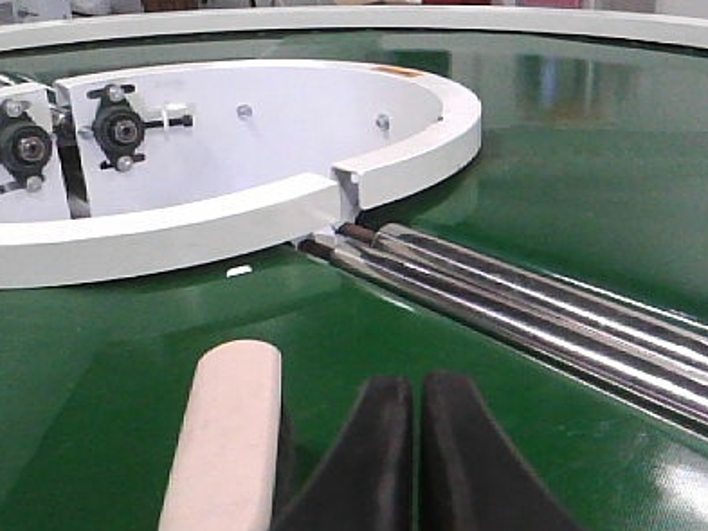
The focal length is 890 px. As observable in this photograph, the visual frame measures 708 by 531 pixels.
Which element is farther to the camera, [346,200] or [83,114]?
[83,114]

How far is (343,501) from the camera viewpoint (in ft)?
0.279

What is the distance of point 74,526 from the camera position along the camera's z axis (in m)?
0.388

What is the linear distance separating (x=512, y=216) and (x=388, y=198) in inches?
3.98

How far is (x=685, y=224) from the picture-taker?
661 millimetres

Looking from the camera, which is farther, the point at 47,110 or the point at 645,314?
the point at 47,110

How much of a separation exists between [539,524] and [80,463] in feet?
1.259

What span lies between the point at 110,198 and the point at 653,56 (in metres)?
0.778

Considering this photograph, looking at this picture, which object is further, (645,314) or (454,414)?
(645,314)

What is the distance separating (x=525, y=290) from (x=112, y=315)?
0.863 ft

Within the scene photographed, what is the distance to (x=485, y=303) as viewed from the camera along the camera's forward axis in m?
0.559

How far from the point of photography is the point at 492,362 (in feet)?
1.598

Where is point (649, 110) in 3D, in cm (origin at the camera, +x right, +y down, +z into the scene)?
(33.4, -17.5, 97.2)

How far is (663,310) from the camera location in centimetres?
53.8

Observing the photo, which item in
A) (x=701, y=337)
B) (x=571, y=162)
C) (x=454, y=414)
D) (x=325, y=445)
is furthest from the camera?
(x=571, y=162)

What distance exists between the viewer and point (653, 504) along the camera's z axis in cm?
37.1

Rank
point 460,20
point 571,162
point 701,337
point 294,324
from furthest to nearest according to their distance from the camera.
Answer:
point 460,20
point 571,162
point 294,324
point 701,337

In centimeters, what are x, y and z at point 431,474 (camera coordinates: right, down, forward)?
(0.9, 2.3, 9.9)

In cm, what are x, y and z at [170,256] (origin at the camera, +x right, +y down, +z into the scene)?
(-12.4, -0.7, 61.1)

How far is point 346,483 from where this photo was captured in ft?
0.291

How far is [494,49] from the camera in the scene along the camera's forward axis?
137.3cm

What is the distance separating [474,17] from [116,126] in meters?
0.739

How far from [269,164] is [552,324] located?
0.674 meters
